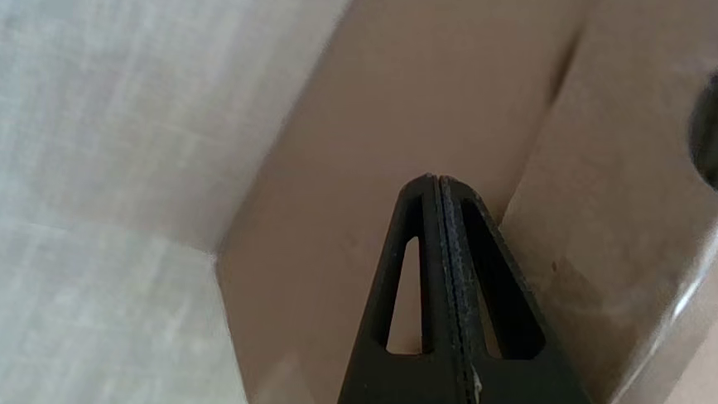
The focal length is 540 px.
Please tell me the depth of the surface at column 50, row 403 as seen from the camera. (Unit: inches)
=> 10.0 inches
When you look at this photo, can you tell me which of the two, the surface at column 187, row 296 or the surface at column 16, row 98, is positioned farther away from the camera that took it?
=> The surface at column 187, row 296
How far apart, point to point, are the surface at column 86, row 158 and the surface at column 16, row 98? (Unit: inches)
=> 1.1 inches
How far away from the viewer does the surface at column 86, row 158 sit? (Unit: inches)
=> 7.5 inches
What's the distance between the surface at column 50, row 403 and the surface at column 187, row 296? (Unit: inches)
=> 3.3 inches
